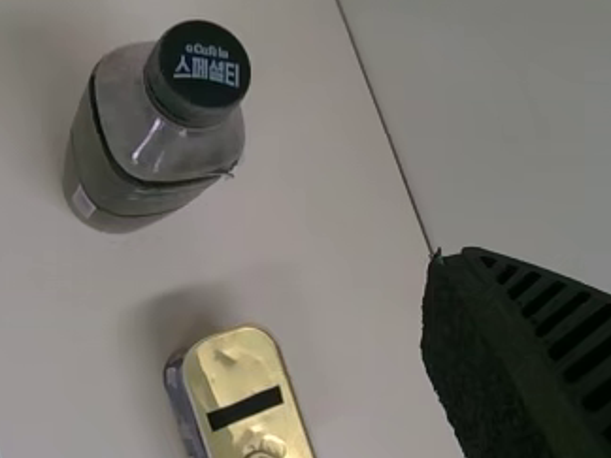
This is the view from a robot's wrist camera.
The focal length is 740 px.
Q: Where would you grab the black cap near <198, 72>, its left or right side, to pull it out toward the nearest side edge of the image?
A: left
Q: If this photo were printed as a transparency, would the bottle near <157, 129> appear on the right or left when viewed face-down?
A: right
